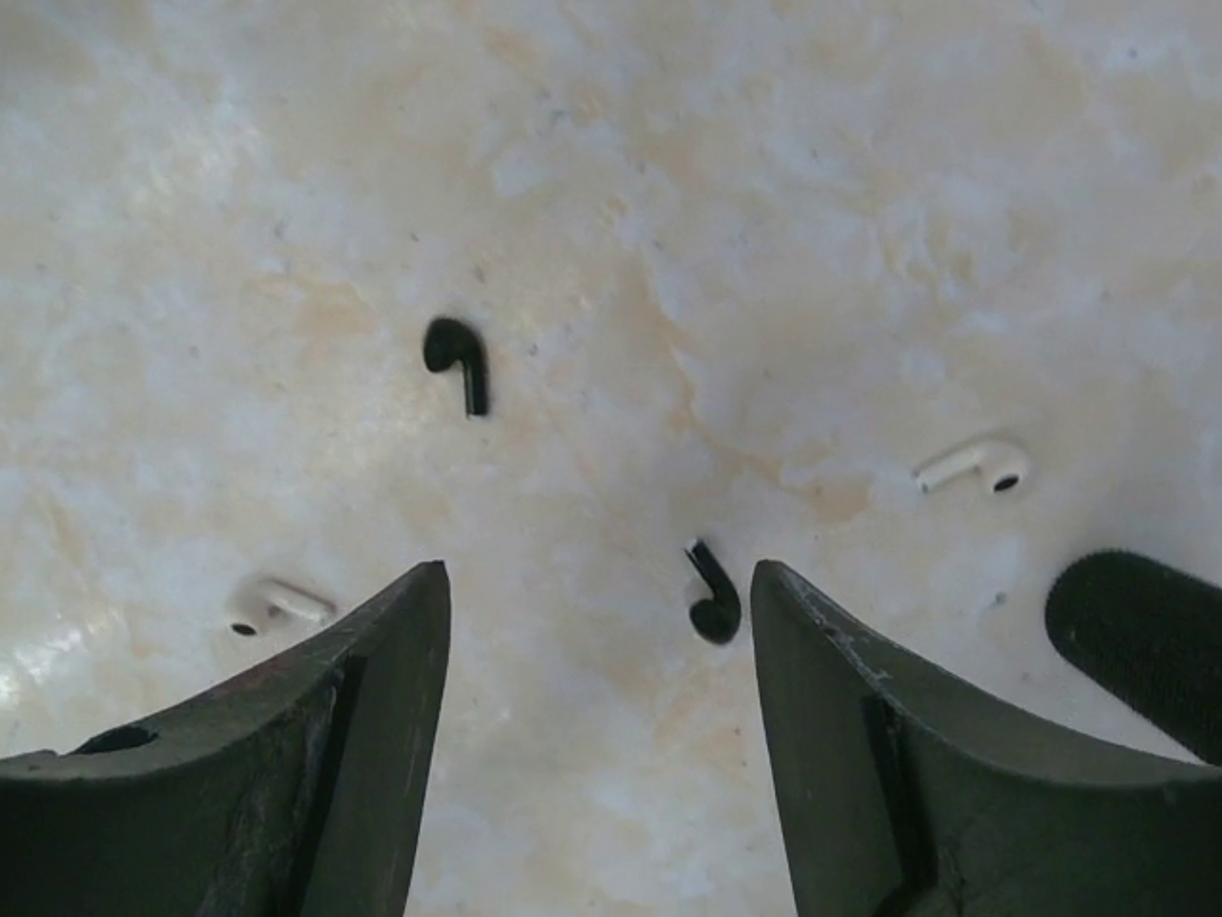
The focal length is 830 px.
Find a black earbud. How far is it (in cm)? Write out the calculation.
Position in the image: (451, 335)
Edge pixels: (426, 366), (487, 366)
Size in pixels = 487 - 426 = 61 px
Real size ≈ 1.7 cm
Distance from the camera = focal length * real size / size in pixels = 830 * 1.7 / 61 = 23.1 cm
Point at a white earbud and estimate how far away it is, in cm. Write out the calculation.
Position in the image: (990, 457)
Edge pixels: (921, 466), (1032, 466)
Size in pixels = 1032 - 921 = 111 px
Real size ≈ 3.2 cm
Distance from the camera = focal length * real size / size in pixels = 830 * 3.2 / 111 = 23.9 cm
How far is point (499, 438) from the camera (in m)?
0.248
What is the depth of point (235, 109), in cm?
24.0
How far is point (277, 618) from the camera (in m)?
0.255
